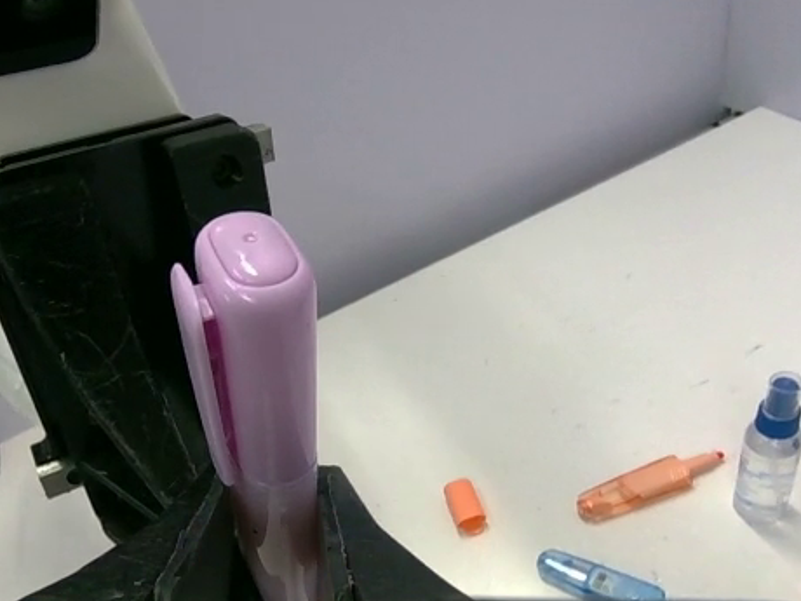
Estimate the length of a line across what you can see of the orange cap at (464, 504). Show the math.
True size: about 4.4 cm
Edges: (455, 482), (476, 533)
Apparent size = sqrt((476 - 455)^2 + (533 - 482)^2) = 55 px
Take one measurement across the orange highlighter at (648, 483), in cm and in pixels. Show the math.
True size: about 11.4 cm
Edges: (578, 511), (722, 455)
Apparent size = sqrt((722 - 578)^2 + (511 - 455)^2) = 155 px
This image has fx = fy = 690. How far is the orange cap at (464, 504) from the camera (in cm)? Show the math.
Depth = focal length * true size / apparent size = 690 * 4.4 / 55 = 55.2 cm
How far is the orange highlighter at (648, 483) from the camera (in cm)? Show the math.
Depth = focal length * true size / apparent size = 690 * 11.4 / 155 = 50.7 cm
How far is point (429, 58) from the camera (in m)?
0.692
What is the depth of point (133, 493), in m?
0.185
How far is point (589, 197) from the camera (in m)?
0.776
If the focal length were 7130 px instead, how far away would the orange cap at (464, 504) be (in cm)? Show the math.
Depth = focal length * true size / apparent size = 7130 * 4.4 / 55 = 570.4 cm
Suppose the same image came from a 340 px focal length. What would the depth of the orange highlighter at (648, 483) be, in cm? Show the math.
Depth = focal length * true size / apparent size = 340 * 11.4 / 155 = 25.0 cm
